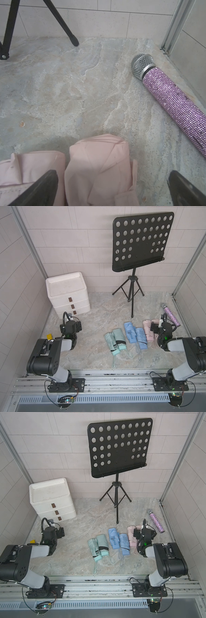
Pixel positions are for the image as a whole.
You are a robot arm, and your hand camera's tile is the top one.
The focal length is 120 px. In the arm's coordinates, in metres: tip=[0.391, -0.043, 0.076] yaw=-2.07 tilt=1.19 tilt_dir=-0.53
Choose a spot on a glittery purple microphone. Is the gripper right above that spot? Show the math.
Glittery purple microphone: at (183, 114)
Going straight down, the gripper lands at: (108, 189)
Error right in the picture ≈ 0.114 m
Error up in the picture ≈ 0.090 m
Picture right, in the arm's axes = (cos(yaw), sin(yaw)) = (cos(-2.07), sin(-2.07)) = (-0.479, -0.878)
Picture up, in the arm's axes = (-sin(yaw), cos(yaw)) = (0.878, -0.479)
Move = error right * picture right + error up * picture up = 0.114 * (-0.479, -0.878) + 0.090 * (0.878, -0.479) = (0.024, -0.143) m
Target = tip + move = (0.391, -0.043) + (0.024, -0.143) = (0.415, -0.186) m
Distance to move = sqrt(0.024^2 + (-0.143)^2) = 0.145 m
Lined up (within 0.02 m)? 0.145 >= 0.02, so no
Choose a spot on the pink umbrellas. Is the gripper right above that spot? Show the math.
Pink umbrellas: at (97, 165)
Going straight down, the gripper lands at: (108, 189)
Error right in the picture ≈ -0.013 m
Error up in the picture ≈ 0.011 m
Picture right, in the arm's axes = (cos(yaw), sin(yaw)) = (cos(-2.07), sin(-2.07)) = (-0.479, -0.878)
Picture up, in the arm's axes = (-sin(yaw), cos(yaw)) = (0.878, -0.479)
Move = error right * picture right + error up * picture up = -0.013 * (-0.479, -0.878) + 0.011 * (0.878, -0.479) = (0.016, 0.006) m
Target = tip + move = (0.391, -0.043) + (0.016, 0.006) = (0.407, -0.037) m
Distance to move = sqrt(0.016^2 + 0.006^2) = 0.017 m
Lined up (within 0.02 m)? 0.017 < 0.02, so yes
